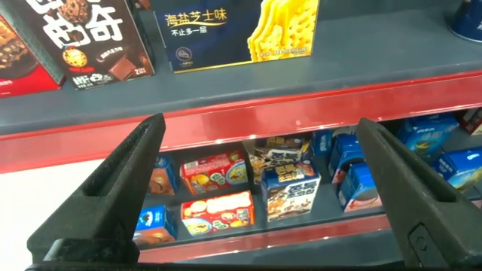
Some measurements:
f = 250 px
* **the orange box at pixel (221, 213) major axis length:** 5.7 in
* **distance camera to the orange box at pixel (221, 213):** 19.6 in
